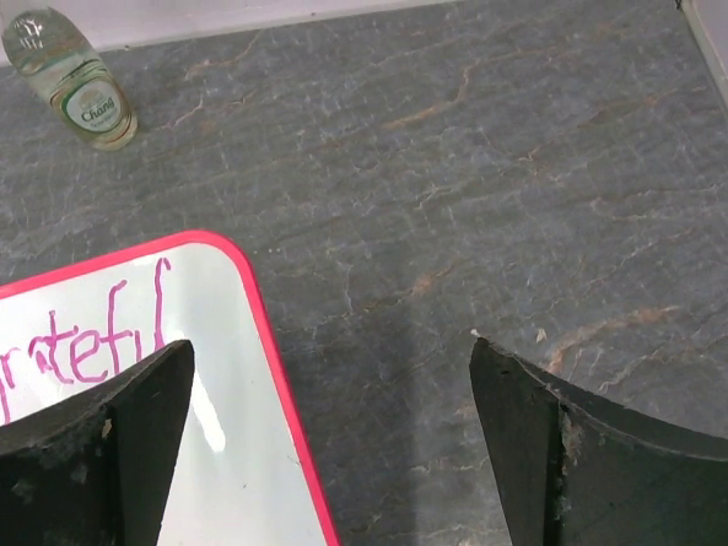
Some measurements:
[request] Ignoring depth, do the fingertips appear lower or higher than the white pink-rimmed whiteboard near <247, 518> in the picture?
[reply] higher
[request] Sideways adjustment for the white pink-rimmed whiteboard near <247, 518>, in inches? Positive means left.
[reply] 1.7
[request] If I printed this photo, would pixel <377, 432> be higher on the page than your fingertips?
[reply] no
